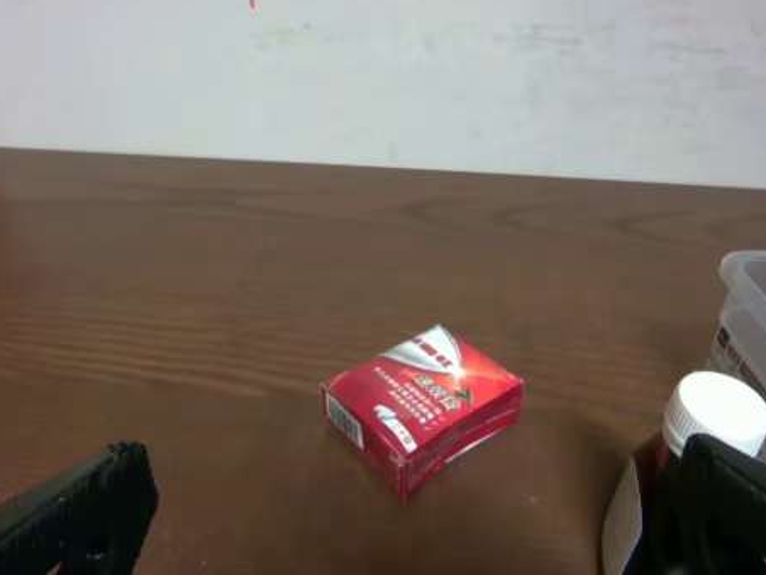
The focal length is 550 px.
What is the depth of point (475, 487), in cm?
28.1
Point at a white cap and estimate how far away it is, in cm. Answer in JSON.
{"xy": [716, 406], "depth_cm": 18.3}
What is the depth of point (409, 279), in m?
0.442
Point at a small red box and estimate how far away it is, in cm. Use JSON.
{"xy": [422, 402], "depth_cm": 28.0}
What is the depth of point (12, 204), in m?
0.540
